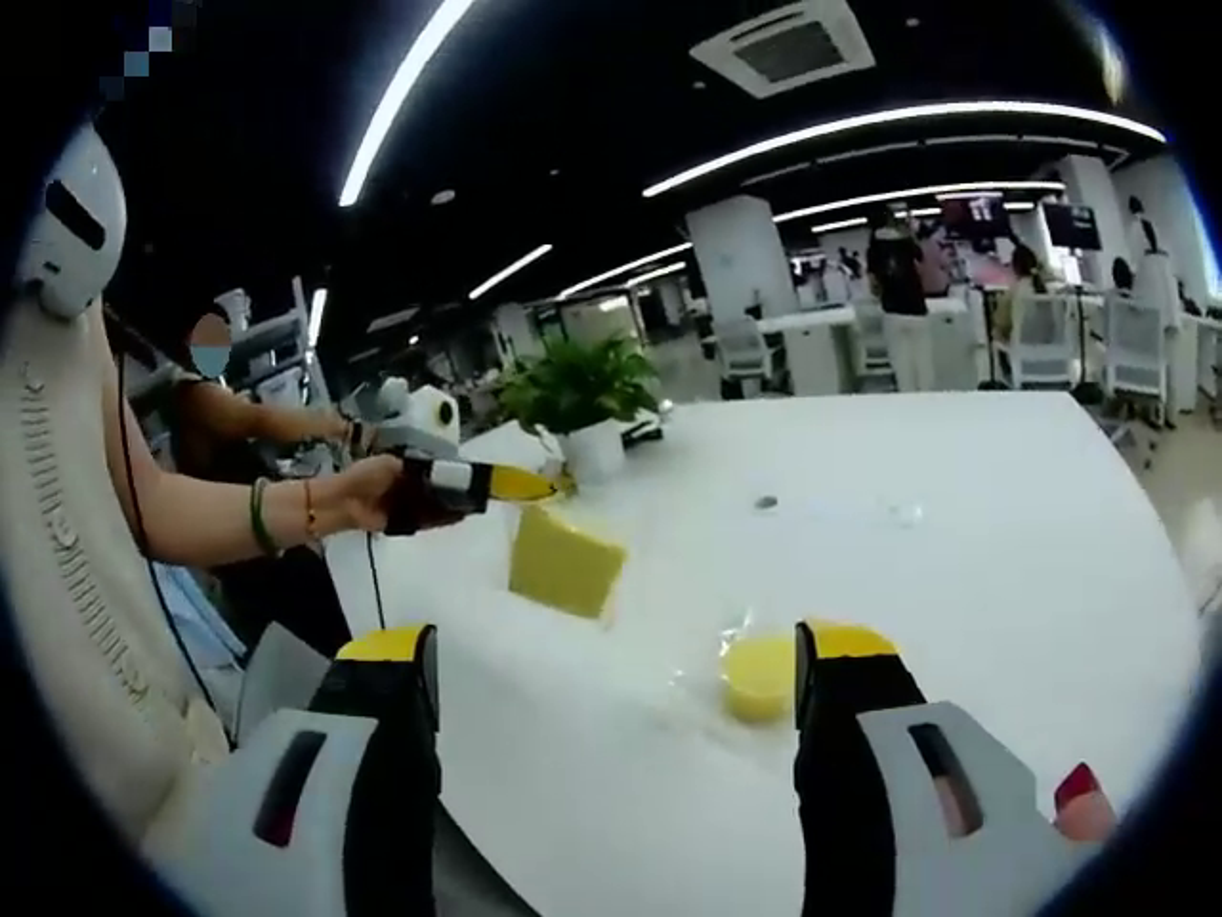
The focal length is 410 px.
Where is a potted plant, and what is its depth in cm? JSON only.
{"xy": [569, 392], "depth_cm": 84.9}
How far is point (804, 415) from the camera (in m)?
0.932
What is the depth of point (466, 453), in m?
1.707
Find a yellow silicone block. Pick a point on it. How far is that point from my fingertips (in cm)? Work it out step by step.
Where the fingertips would meet: at (647, 616), depth ≈ 12.8 cm
Yellow silicone block: at (562, 568), depth ≈ 30.3 cm
Ahead = object depth - fingertip depth = 30.3 - 12.8 = 17.5 cm
Right of the fingertips ≈ -5.1 cm
Down from the fingertips ≈ 3.5 cm
Distance = sqrt(ahead^2 + right^2 + down^2) = sqrt(17.5^2 + (-5.1)^2 + 3.5^2) = 18.6 cm
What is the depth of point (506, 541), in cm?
76.1
